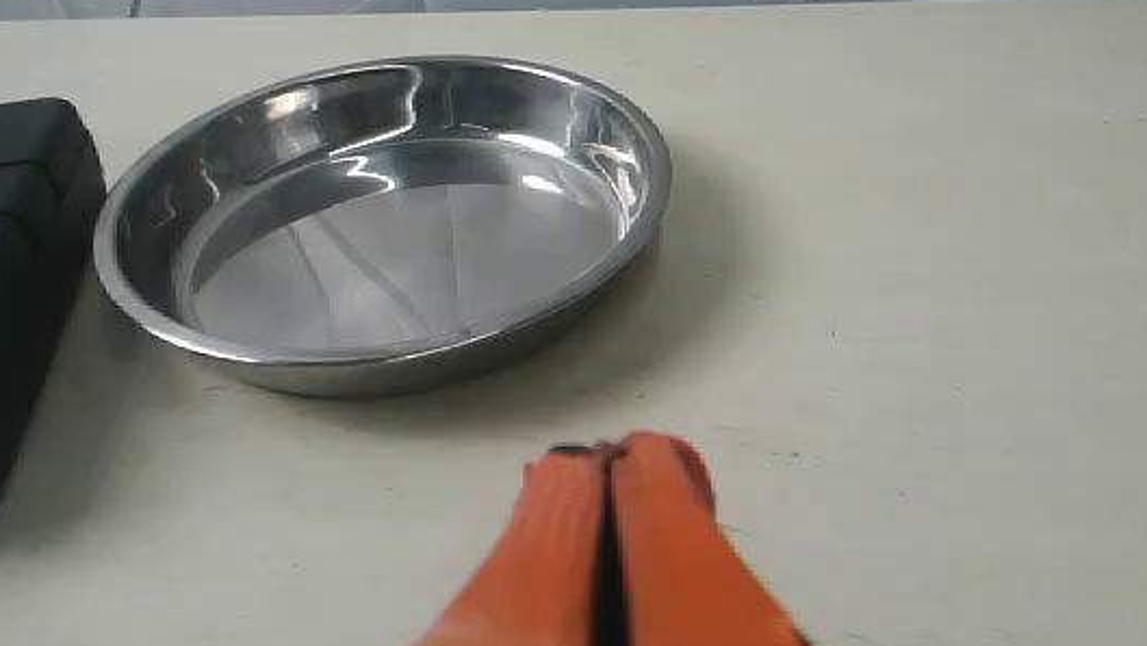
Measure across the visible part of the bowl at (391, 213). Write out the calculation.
Physical size ≈ 22.3 cm
Edge pixels: (104, 287), (667, 162)
Apparent size = √((667 - 104)² + (287 - 162)²) = 577 px
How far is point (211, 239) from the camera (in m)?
0.480
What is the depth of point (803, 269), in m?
0.448
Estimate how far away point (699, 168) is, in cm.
52.0
